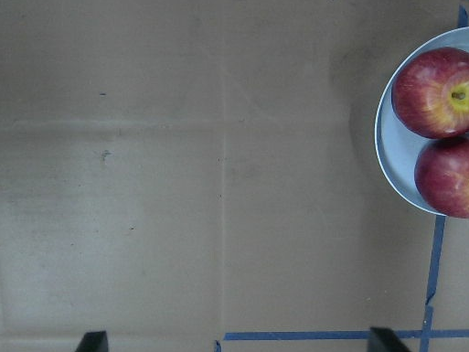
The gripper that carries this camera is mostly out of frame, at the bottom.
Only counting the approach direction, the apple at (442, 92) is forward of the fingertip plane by 8.2 in.
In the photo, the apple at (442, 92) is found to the right of the gripper.
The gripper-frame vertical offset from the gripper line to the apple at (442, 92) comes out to 4.6 in up.
